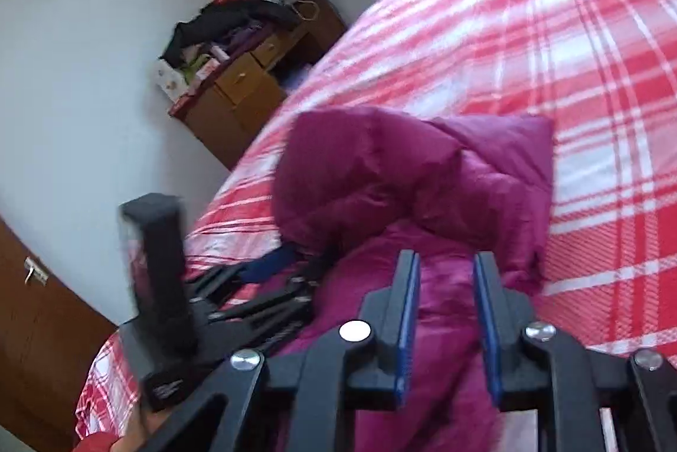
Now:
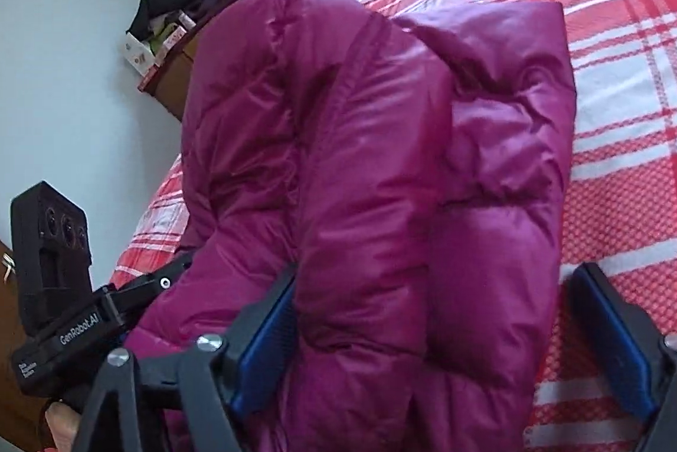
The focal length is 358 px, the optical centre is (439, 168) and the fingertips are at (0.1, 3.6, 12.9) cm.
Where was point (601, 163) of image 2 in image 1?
[570, 223]
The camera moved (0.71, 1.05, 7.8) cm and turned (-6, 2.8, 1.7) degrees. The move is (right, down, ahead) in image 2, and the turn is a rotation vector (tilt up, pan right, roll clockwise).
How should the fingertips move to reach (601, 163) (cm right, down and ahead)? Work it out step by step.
Match in image 1: (570, 223)
Lens distortion: small
Without the rotation = (570, 223) rotated by (6, -2.8, -1.7) degrees = (550, 181)
Shift in x = 550 - 601 = -51 px
Pixels from centre = 550 - 439 = 111 px
Depth = (focal length * move right - pixels from centre * move ahead) / shift = (358 * 0.71 - 111 * 7.8) / (-51) = (254.18 - 865.8) / (-51) = -611.62 / (-51) = 12.0 cm
Right of the camera ~ 5.9 cm
Down from the camera ~ -0.2 cm
From the fingertips = (right, down, depth) - fingertips = (5.9, -0.2, 12.0) - (0.1, 3.6, 12.9) = (5.8, -3.8, -0.9) cm
If I closed now, would that point be between the fingertips? no
